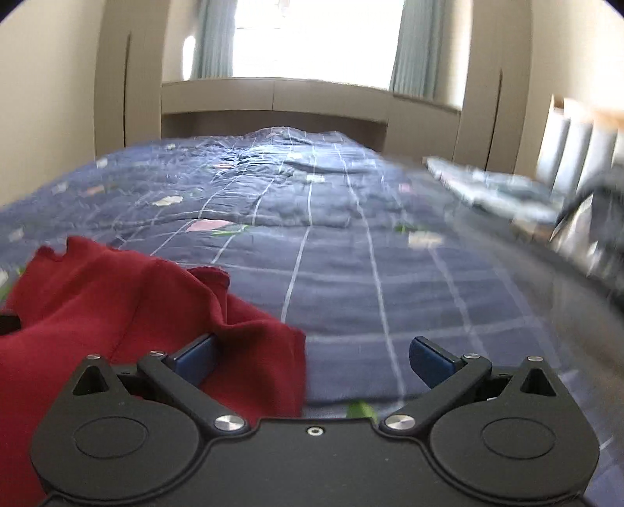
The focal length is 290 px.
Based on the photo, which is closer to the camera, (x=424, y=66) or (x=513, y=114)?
(x=513, y=114)

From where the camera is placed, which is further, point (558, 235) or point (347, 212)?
point (558, 235)

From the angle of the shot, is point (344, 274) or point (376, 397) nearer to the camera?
point (376, 397)

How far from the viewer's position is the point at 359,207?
0.396 metres

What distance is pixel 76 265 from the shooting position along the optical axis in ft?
0.508

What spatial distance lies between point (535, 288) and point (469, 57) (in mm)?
1770

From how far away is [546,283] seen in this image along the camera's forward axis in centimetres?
34.1

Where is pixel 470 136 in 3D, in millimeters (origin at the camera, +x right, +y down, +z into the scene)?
(996, -855, 1549)

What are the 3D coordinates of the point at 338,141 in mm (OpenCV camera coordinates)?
(78, -458, 977)

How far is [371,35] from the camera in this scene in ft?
5.250

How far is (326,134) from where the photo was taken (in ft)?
3.516

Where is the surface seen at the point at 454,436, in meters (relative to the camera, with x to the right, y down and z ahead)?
(0.028, 0.035, 0.048)

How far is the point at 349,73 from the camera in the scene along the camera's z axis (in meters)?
1.745

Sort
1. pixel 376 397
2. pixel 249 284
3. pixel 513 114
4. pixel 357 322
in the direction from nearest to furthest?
pixel 376 397 < pixel 357 322 < pixel 249 284 < pixel 513 114

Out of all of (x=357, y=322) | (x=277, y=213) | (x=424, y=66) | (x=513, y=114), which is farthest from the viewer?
(x=424, y=66)

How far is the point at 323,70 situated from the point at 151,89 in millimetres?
1178

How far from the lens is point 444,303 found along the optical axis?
0.217 meters

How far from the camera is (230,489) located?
0.121 feet

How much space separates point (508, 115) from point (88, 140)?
2.804 m

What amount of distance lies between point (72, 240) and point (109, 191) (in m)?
0.353

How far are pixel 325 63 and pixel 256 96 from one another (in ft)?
2.268

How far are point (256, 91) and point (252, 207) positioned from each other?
1.419 m

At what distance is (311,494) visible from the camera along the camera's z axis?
0.037 m
